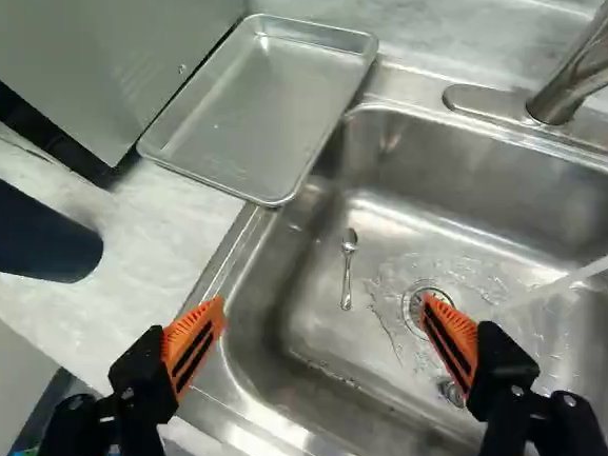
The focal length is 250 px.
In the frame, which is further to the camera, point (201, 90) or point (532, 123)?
point (201, 90)

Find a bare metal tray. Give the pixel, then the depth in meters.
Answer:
(263,101), 0.364 meters

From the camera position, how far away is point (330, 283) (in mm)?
455

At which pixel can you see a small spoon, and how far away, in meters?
(348, 269), 0.461 meters

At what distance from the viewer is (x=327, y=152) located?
1.084ft

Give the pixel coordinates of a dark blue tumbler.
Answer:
[26,229]

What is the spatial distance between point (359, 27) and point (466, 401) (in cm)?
48.3

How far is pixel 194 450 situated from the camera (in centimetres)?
22.0

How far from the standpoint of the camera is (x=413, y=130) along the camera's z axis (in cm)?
35.2

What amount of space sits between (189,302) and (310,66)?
0.36 meters

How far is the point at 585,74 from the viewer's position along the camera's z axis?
0.23 m

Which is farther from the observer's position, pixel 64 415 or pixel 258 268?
pixel 258 268

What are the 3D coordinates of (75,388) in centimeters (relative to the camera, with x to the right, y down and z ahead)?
(-100.9, 70.7, 108.1)

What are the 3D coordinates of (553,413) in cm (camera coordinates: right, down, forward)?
(9.9, 7.4, 8.4)

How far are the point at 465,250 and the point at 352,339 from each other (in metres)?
0.26

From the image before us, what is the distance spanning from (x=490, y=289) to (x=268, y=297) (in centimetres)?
38.5

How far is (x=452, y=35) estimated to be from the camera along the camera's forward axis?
342mm

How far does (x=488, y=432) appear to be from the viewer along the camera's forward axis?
0.08m

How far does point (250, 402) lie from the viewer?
8.80 inches

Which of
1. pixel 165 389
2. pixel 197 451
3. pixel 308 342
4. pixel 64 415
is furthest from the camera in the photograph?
pixel 308 342

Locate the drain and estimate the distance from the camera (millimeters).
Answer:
(413, 304), 432 millimeters
